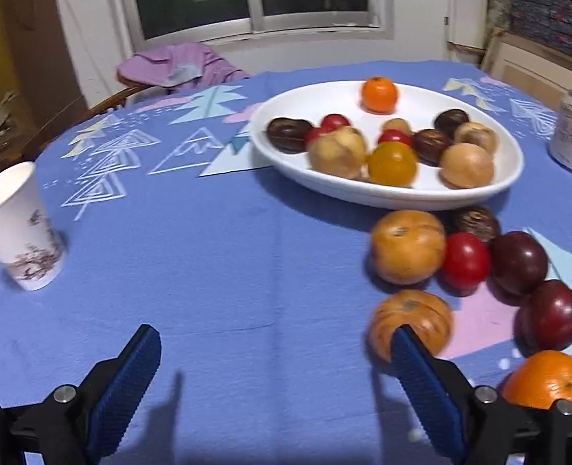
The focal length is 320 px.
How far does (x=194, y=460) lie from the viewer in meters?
0.11

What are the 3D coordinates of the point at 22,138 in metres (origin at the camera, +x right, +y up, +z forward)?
(-0.879, 0.330, 0.762)

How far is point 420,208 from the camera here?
0.631 feet

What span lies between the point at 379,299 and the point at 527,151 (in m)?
0.30

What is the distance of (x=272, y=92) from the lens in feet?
1.41

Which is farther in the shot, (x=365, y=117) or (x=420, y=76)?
(x=420, y=76)

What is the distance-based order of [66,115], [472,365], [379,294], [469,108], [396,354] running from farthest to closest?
1. [66,115]
2. [469,108]
3. [379,294]
4. [472,365]
5. [396,354]

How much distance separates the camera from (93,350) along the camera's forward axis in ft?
0.51

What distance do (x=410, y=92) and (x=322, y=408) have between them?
36.3 cm

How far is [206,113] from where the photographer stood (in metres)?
0.40

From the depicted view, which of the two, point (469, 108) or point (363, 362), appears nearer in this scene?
point (363, 362)

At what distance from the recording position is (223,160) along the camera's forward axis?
0.990ft

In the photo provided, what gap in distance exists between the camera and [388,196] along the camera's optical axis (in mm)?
184

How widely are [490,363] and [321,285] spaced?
0.354 feet

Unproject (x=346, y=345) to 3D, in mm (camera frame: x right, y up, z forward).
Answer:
(31, -57, 153)

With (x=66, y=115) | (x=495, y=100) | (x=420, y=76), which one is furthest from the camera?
(x=66, y=115)

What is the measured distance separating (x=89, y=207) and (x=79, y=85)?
1.22m

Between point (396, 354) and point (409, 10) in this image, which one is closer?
point (396, 354)

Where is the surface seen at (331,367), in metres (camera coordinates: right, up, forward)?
(0.023, -0.066, 0.145)

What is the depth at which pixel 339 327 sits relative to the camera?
0.529 feet

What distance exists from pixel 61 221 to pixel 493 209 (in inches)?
15.53

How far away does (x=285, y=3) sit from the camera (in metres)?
1.14

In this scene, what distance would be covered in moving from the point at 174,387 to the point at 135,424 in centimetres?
2.9
